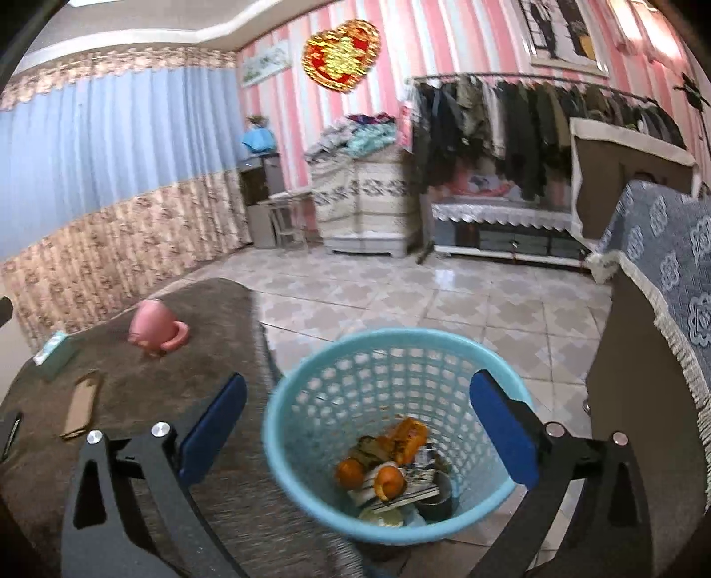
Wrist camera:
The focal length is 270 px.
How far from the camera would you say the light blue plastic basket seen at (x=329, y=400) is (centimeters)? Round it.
Roughly 32 cm
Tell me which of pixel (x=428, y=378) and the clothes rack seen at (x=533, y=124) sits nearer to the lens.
Pixel (x=428, y=378)
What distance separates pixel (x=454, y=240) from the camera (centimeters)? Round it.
Roughly 187 cm
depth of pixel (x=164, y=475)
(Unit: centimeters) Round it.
Roughly 4 cm
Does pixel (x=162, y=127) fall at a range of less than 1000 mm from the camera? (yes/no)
No
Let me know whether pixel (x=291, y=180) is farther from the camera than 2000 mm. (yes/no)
Yes
